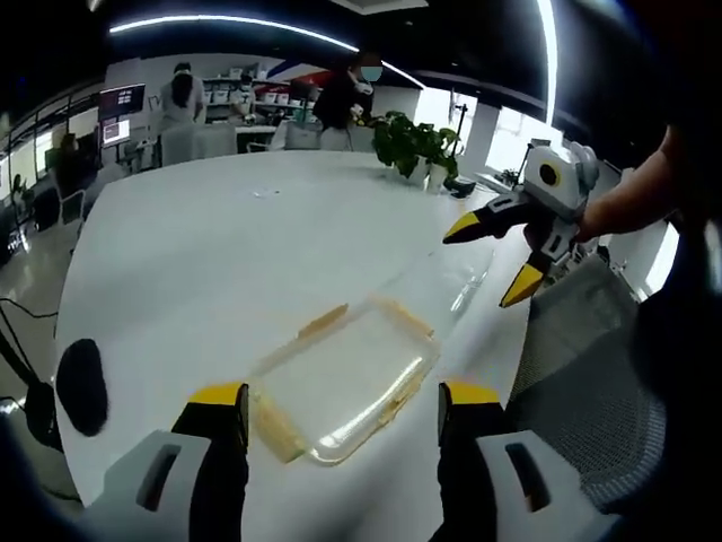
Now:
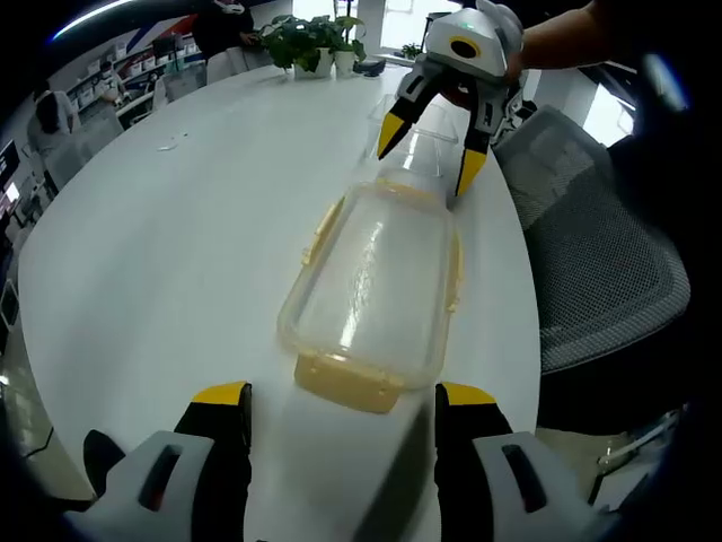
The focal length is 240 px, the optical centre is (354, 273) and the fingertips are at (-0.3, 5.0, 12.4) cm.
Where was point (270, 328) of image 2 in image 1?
[246, 368]
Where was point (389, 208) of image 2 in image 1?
[387, 328]
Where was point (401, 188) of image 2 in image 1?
[406, 315]
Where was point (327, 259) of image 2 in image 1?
[313, 344]
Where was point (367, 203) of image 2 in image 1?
[371, 318]
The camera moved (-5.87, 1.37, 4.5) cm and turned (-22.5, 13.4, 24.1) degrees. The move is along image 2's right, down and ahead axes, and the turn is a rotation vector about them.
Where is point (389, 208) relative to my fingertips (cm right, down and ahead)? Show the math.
Same point in image 1: (387, 328)
Lens distortion: small
Without the rotation = (387, 328) rotated by (22.5, -13.4, -24.1) degrees = (331, 228)
Disparity in x = 331 - 389 = -58 px
Pixels from centre = 331 - 354 = -23 px
Depth = (focal length × move right - pixels from centre × move ahead) / disparity = (240 × (-5.87) - (-23) × 4.5) / (-58) = (-1408.8 - (-103.5)) / (-58) = -1305.3 / (-58) = 22.5 cm
Right of the camera ≈ 3.4 cm
Down from the camera ≈ -6.4 cm
From the fingertips = (right, down, depth) - fingertips = (3.4, -6.4, 22.5) - (-0.3, 5.0, 12.4) = (3.7, -11.4, 10.1) cm
Is that point where the fingertips would close? no
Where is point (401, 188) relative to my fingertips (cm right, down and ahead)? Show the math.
Same point in image 1: (406, 315)
Lens distortion: small
Without the rotation = (406, 315) rotated by (22.5, -13.4, -24.1) degrees = (343, 209)
Disparity in x = 343 - 401 = -58 px
Pixels from centre = 343 - 354 = -11 px
Depth = (focal length × move right - pixels from centre × move ahead) / disparity = (240 × (-5.87) - (-11) × 4.5) / (-58) = (-1408.8 - (-49.5)) / (-58) = -1359.3 / (-58) = 23.4 cm
Right of the camera ≈ 4.8 cm
Down from the camera ≈ -8.9 cm
From the fingertips = (right, down, depth) - fingertips = (4.8, -8.9, 23.4) - (-0.3, 5.0, 12.4) = (5.1, -13.9, 11.0) cm
Is that point where the fingertips would close? no
